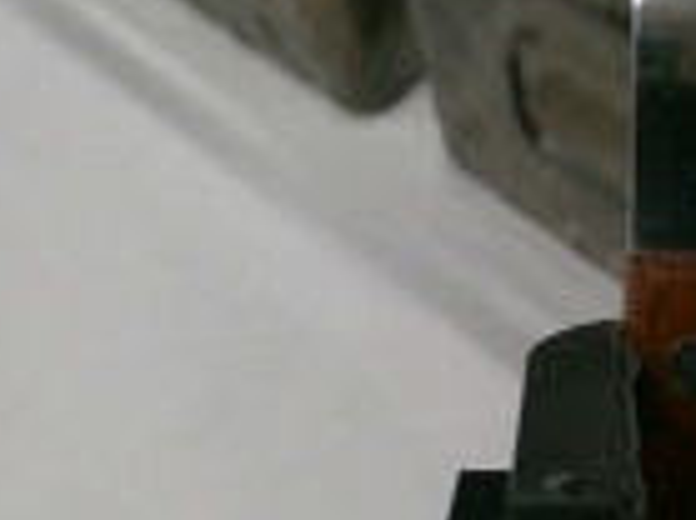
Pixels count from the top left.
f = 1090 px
does the camera sit more than 10 centimetres from point (603, 452)
True or false?

false

does the camera sit more than 13 centimetres from point (127, 472)
True or false?

true

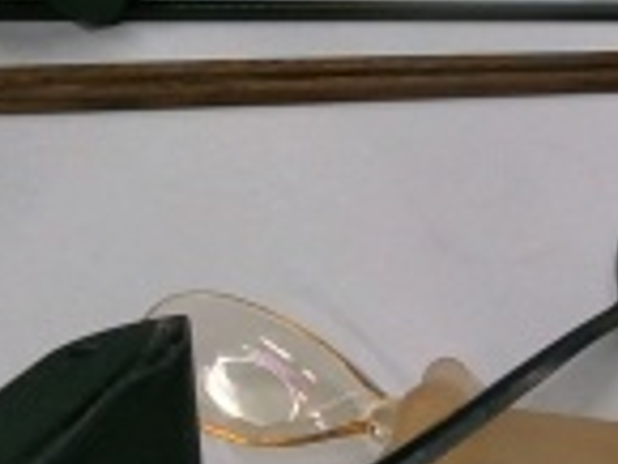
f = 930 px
does the camera sit more than 30 centimetres from point (317, 274)
True or false?

false

does the camera sit more than 40 centimetres from point (129, 249)
True or false?

false

